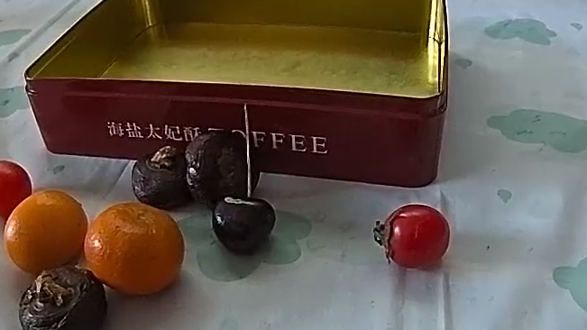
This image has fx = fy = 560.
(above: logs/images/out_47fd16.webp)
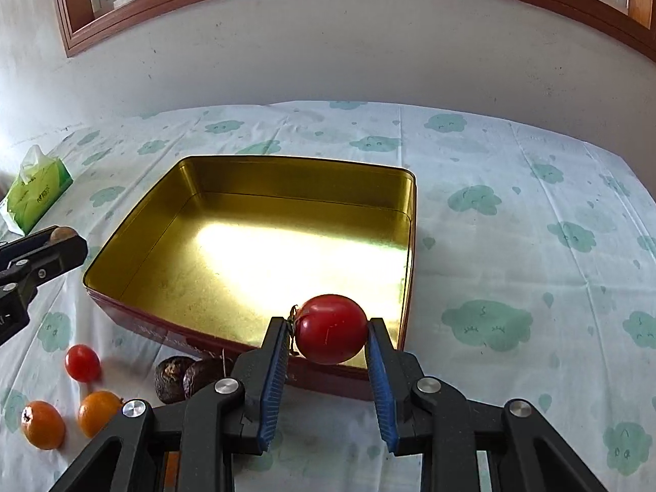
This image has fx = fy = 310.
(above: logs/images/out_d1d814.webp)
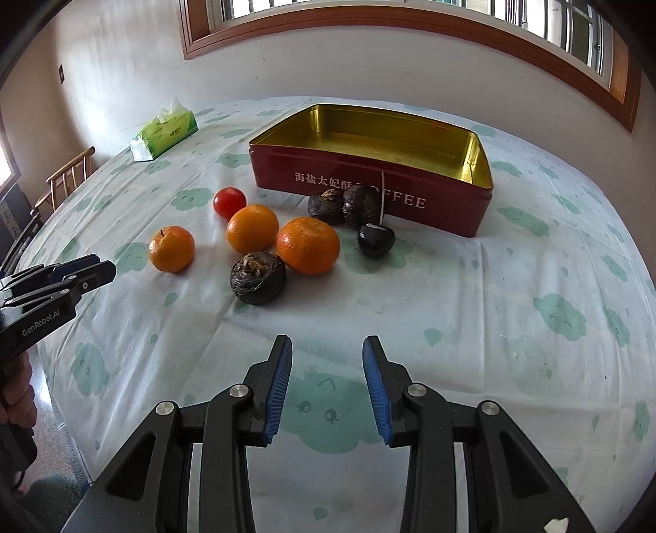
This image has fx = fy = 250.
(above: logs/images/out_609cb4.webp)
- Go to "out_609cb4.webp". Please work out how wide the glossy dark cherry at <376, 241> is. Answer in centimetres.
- That'd be about 2.7 cm.
